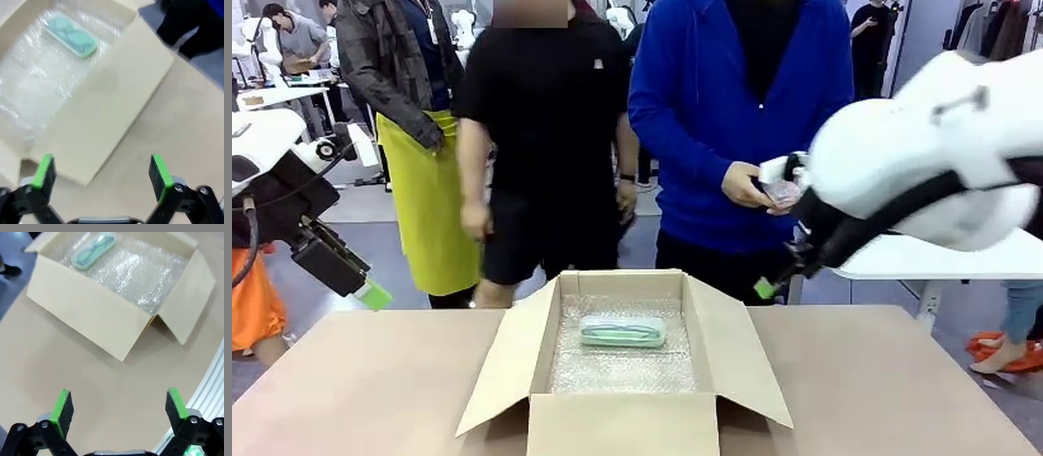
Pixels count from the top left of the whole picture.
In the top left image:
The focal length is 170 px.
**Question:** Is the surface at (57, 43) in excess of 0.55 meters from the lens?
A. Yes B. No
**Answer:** B. No

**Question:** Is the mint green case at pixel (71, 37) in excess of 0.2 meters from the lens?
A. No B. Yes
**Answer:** B. Yes

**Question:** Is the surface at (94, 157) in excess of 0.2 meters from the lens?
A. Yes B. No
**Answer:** A. Yes

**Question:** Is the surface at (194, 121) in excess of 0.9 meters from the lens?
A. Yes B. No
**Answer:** B. No

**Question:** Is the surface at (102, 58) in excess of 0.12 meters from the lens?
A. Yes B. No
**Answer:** A. Yes

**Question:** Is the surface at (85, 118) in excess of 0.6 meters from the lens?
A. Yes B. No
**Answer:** B. No

